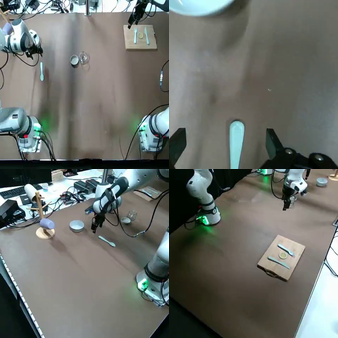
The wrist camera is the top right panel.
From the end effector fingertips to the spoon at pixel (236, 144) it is 0.065 m.
